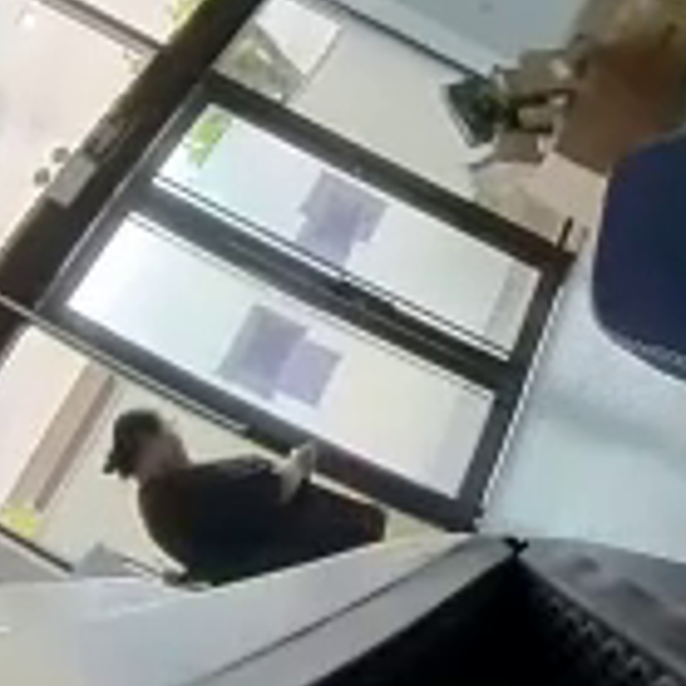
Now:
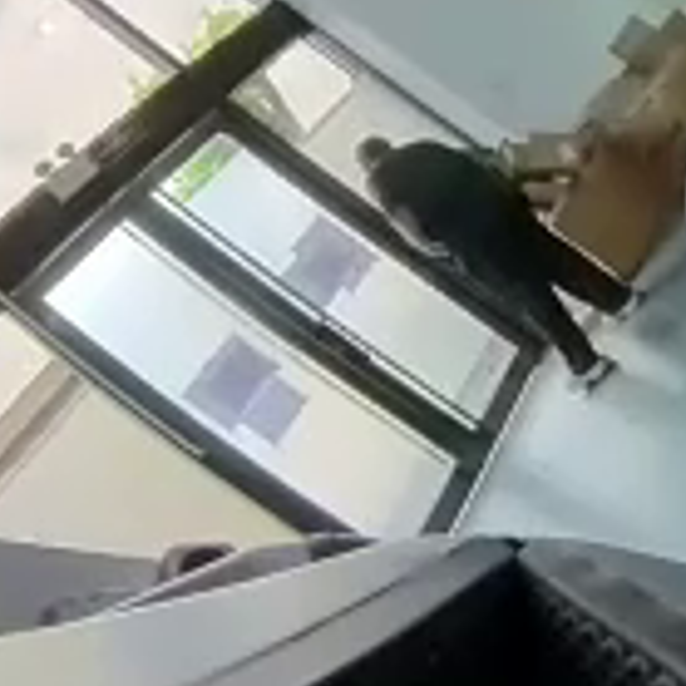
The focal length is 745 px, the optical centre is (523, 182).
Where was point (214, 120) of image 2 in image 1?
[202, 94]
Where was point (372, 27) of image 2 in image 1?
out of view
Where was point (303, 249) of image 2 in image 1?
[312, 209]
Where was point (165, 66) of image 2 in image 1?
[143, 48]
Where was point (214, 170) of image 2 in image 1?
[211, 143]
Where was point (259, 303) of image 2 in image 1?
[276, 270]
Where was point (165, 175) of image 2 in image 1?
[163, 158]
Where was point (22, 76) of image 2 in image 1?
[11, 80]
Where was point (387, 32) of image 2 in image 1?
out of view
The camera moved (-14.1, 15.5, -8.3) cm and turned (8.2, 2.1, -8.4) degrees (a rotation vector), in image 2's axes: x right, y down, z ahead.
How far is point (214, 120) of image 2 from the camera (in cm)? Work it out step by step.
Match in image 1: (202, 94)
Lens distortion: too large to triangulate
Estimated depth ≈ 413.4 cm
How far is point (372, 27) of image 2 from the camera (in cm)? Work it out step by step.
Match in image 1: out of view, so can't triangulate
Estimated depth ≈ 461.4 cm
